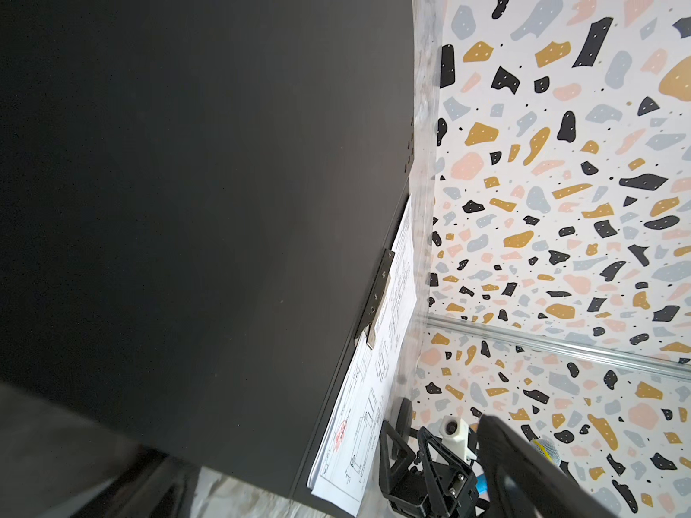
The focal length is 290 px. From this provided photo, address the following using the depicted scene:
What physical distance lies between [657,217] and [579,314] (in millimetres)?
288

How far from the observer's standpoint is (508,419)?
747 millimetres

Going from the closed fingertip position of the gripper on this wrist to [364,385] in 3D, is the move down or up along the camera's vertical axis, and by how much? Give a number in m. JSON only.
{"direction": "down", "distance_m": 0.059}

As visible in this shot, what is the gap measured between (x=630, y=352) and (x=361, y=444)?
873mm

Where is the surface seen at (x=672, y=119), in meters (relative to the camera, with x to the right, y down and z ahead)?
(0.478, -0.190, 0.446)

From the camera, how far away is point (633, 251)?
59.7cm

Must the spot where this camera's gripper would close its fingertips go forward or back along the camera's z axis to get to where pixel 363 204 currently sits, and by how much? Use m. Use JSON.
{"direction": "forward", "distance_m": 0.097}

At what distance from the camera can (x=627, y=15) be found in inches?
15.59

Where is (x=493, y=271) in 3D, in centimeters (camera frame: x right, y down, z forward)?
(37.8, 3.4, 74.8)

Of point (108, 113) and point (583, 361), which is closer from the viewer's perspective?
point (108, 113)

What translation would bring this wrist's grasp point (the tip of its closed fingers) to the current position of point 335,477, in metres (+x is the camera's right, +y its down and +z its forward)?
(-0.005, 0.113, 0.138)

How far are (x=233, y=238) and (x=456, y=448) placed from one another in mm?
448

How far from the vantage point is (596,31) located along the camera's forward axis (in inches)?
16.30

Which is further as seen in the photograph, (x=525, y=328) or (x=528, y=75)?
(x=525, y=328)

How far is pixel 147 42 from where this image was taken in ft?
0.184

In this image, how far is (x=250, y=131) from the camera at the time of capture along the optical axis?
0.081m

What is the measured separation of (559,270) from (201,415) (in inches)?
31.57

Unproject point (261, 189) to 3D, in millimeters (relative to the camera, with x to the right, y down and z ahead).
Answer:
(-26, -20, 90)

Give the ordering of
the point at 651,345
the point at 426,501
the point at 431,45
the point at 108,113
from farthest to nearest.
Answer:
the point at 651,345 > the point at 431,45 > the point at 426,501 > the point at 108,113

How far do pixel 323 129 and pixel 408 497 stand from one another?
1.349 feet

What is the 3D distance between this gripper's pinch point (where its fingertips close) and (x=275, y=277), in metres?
0.055

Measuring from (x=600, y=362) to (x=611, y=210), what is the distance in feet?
1.525

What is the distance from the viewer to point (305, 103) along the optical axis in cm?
10.5

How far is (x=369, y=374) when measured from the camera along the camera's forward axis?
11.24 inches

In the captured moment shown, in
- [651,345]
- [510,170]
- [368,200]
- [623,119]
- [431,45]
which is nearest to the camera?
[368,200]

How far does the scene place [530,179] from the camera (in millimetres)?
571

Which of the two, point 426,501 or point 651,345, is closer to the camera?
point 426,501
